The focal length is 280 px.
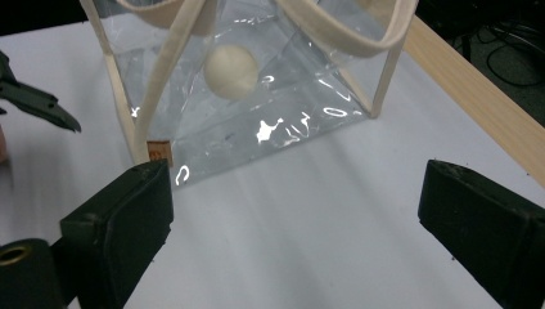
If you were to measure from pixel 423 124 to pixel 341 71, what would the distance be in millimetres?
110

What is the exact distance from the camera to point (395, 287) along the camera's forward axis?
220 mm

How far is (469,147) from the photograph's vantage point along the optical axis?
292 mm

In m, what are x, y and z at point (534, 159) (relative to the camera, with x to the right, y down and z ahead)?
(0.294, 0.006, 0.312)

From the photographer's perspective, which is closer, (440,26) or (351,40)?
(351,40)

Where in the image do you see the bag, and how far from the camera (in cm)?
(257, 108), 30.6 cm

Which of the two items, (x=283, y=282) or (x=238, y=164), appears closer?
(x=283, y=282)

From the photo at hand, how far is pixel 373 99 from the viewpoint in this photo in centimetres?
31.0

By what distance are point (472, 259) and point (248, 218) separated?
0.619 ft

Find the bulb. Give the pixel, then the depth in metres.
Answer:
(233,71), 0.195 metres

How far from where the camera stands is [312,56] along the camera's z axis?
13.94 inches

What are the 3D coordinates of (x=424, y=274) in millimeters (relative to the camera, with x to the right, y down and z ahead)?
(125, 98, 226)

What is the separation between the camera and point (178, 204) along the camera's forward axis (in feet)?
0.813

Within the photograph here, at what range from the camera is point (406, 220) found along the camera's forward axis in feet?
0.817

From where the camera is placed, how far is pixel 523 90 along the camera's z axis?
1.216m

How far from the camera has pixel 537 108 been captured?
116.8 cm

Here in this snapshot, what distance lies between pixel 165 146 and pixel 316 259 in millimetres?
154

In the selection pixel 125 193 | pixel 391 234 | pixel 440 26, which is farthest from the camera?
pixel 440 26

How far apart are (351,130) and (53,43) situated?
0.372m
